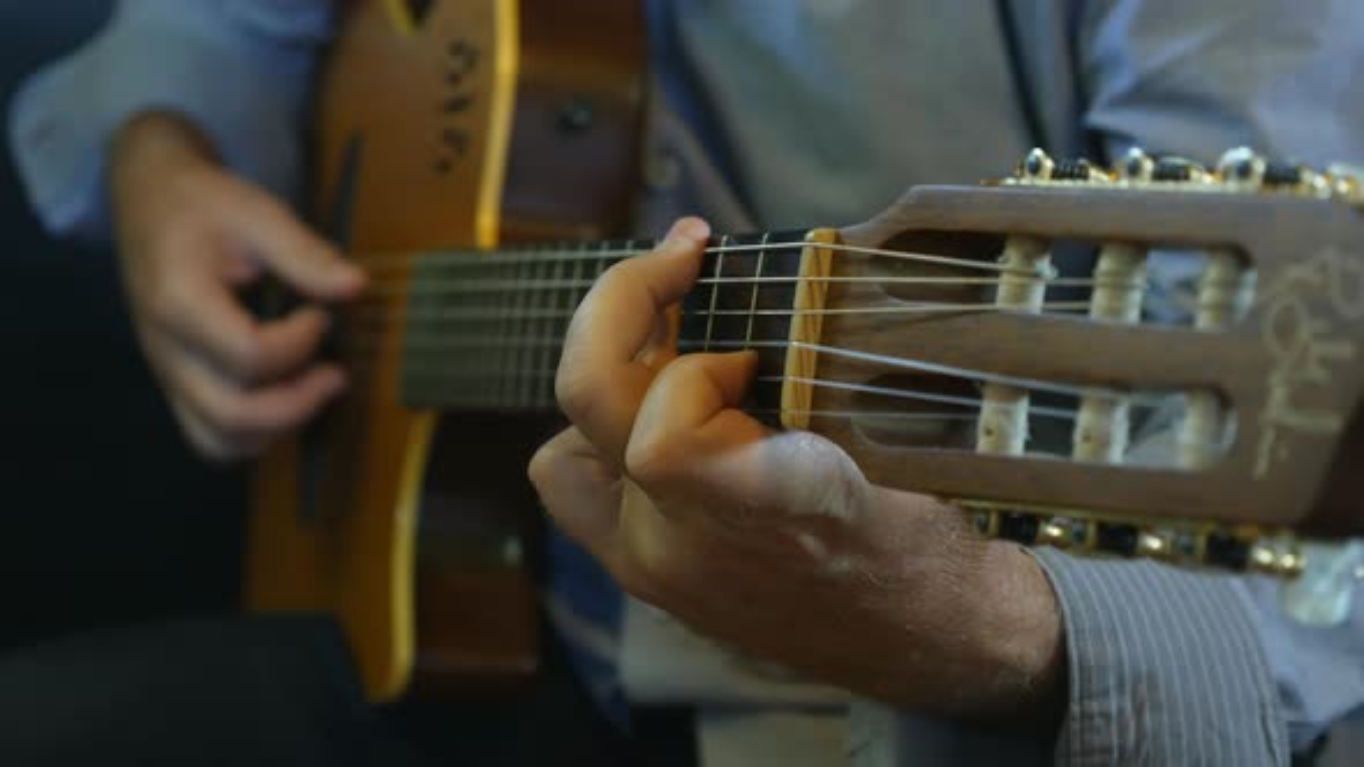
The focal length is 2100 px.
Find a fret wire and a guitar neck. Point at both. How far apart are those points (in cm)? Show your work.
Fret wire: at (757, 289), depth: about 52.0 cm
Guitar neck: at (537, 301), depth: about 65.3 cm
Gap in the image plane: about 6.3 cm
Depth gap = 65.3 - 52.0 = 13.3 cm
Total distance = sqrt(gap in the image plane^2 + depth gap^2) = sqrt(6.3^2 + 13.3^2) = 14.7 cm
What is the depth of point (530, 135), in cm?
74.5
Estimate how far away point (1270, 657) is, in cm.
56.9
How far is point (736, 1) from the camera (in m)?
0.722
